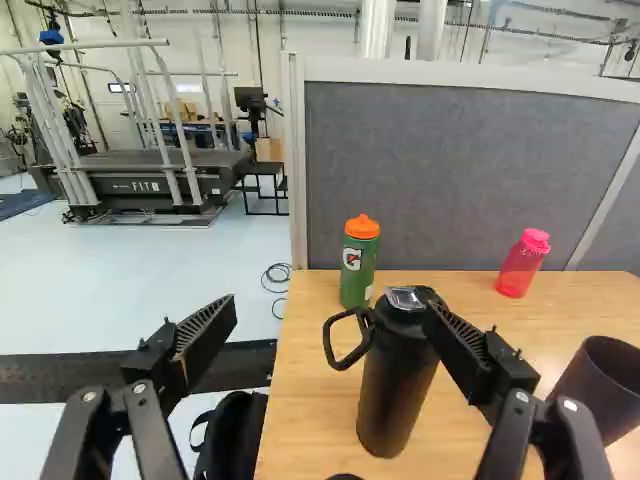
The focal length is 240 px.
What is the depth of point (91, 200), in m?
2.287
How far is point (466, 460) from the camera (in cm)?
31.2
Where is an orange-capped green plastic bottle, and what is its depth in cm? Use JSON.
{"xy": [359, 285], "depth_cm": 50.2}
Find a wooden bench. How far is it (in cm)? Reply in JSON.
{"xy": [305, 375], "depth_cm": 40.3}
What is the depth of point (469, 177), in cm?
59.2
